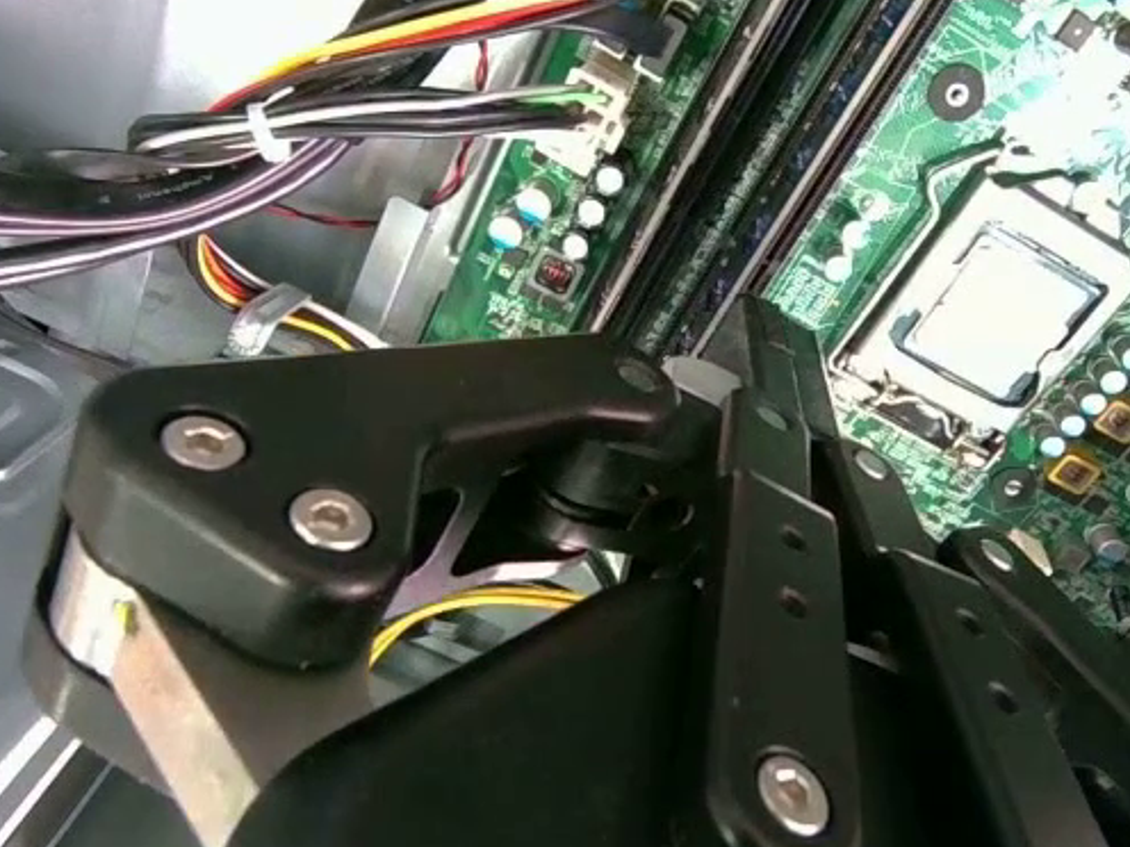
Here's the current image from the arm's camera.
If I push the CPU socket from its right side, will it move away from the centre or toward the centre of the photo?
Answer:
toward the centre
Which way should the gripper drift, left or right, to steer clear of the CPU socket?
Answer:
left
